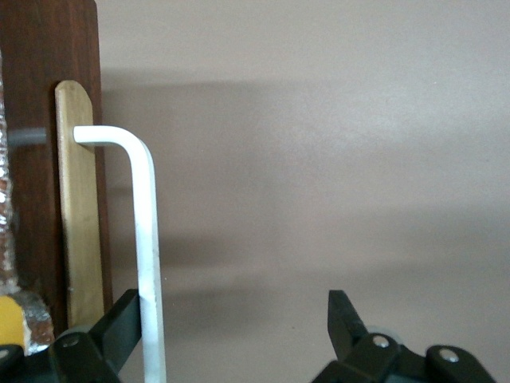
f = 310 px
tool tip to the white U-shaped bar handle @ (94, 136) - 0.11 meters
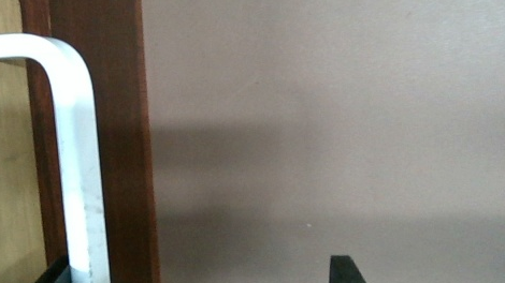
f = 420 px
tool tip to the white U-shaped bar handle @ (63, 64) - 0.10 meters
